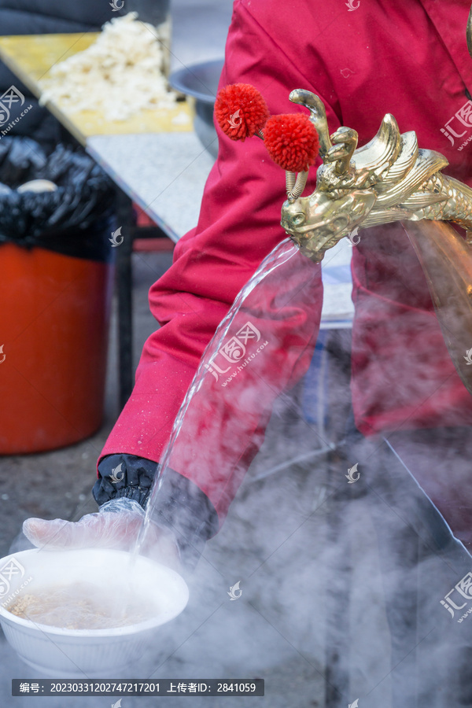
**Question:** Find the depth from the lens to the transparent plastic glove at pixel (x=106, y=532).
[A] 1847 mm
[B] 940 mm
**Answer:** B

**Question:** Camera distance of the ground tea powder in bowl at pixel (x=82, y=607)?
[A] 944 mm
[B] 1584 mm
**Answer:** A

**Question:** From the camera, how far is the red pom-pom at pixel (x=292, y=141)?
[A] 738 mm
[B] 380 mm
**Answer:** A

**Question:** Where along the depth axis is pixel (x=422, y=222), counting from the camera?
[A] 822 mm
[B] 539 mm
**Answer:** A

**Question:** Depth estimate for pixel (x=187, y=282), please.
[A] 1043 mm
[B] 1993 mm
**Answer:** A

